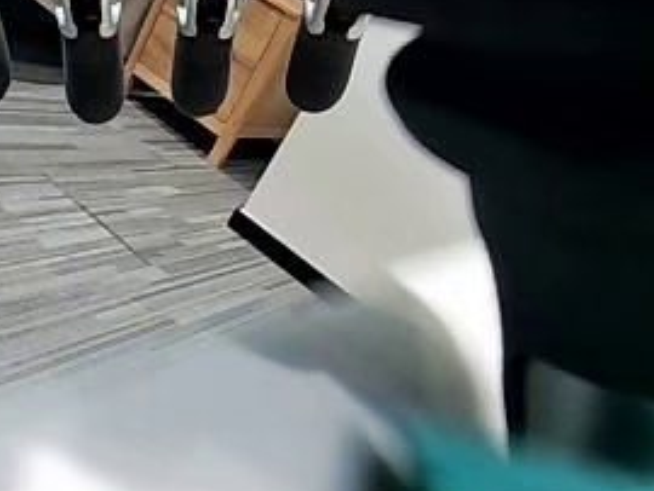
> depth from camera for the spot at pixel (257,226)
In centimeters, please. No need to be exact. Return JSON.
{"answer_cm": 150}
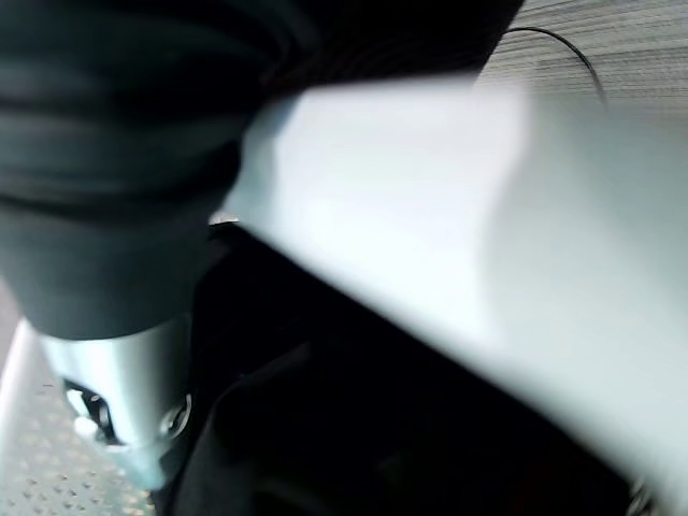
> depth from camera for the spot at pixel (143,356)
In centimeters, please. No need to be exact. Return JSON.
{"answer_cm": 8}
